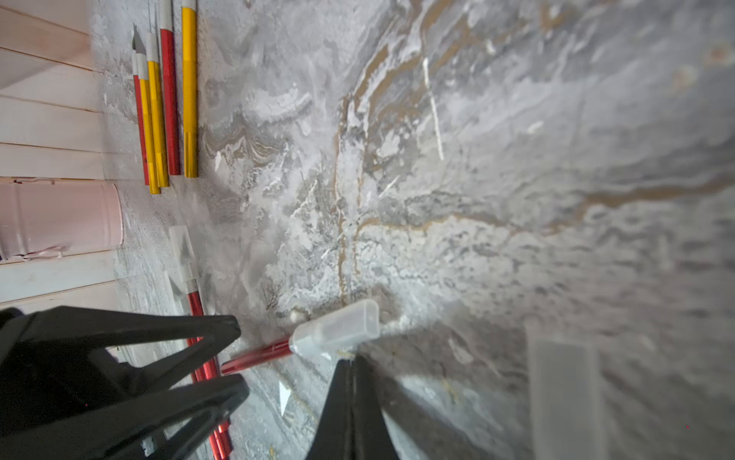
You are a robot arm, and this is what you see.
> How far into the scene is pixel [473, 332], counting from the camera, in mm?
Estimated at 71 millimeters.
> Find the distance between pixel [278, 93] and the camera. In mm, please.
Somewhere near 116 millimeters.
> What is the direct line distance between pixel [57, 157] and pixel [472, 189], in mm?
That's roughly 684 millimeters.
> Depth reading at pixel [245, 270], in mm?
Maybe 153 millimeters.
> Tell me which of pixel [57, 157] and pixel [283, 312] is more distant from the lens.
It's pixel [57, 157].
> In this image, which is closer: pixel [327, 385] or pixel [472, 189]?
Pixel [472, 189] sits closer.
